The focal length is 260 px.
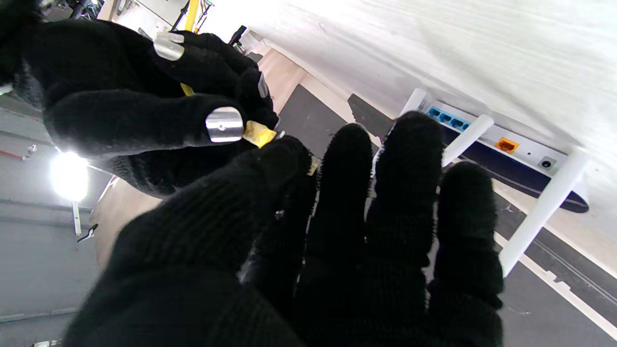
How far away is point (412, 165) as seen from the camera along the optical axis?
0.272ft

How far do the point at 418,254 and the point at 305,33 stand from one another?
41.9 centimetres

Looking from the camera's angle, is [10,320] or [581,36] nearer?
[581,36]

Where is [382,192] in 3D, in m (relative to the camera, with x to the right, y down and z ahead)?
(0.026, 0.006, 0.091)

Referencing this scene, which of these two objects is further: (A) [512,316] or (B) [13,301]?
(B) [13,301]

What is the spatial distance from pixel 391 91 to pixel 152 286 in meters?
0.40

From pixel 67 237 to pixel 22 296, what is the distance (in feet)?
1.73

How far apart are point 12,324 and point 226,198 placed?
98.36 inches

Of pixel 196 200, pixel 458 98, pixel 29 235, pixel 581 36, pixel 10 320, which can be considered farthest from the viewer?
pixel 29 235

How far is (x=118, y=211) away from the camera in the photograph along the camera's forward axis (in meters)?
1.09

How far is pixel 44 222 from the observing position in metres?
2.11

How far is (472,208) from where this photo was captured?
3.68 inches

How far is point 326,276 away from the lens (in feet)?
0.32

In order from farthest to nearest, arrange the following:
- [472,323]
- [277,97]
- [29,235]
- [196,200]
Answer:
[29,235]
[277,97]
[472,323]
[196,200]

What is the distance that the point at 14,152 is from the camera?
2.41 meters

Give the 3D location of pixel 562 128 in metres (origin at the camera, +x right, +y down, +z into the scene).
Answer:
(0.191, -0.035, 0.194)

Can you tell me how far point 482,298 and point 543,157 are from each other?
0.684ft

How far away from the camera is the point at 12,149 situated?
95.28 inches

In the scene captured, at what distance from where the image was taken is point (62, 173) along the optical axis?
2518 millimetres

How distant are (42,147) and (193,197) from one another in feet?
12.08

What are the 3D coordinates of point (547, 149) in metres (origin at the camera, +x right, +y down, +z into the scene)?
(0.209, -0.023, 0.226)

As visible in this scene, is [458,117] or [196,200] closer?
[196,200]

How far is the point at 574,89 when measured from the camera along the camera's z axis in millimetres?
154
